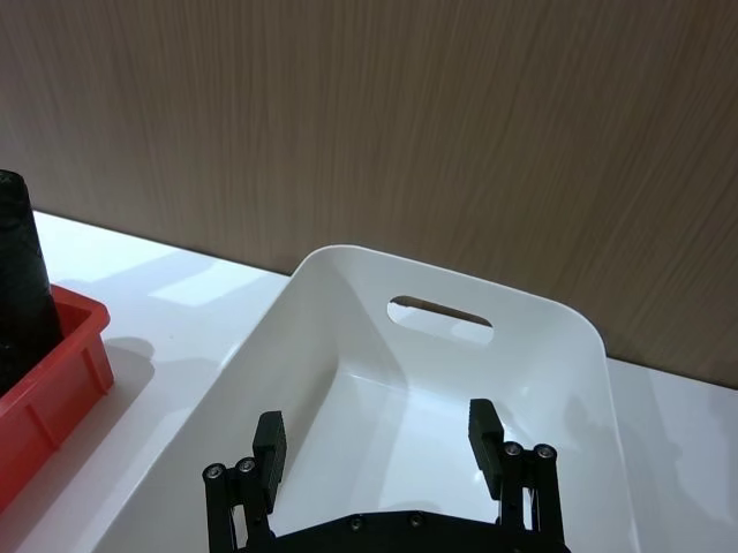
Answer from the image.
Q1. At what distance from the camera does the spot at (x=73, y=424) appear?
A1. About 310 mm from the camera.

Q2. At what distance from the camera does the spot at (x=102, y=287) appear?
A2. About 424 mm from the camera.

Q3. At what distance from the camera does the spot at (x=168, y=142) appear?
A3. About 407 mm from the camera.

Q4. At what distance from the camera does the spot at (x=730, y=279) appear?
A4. About 350 mm from the camera.

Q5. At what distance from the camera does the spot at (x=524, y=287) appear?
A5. About 404 mm from the camera.

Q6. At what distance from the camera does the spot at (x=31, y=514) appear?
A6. About 270 mm from the camera.

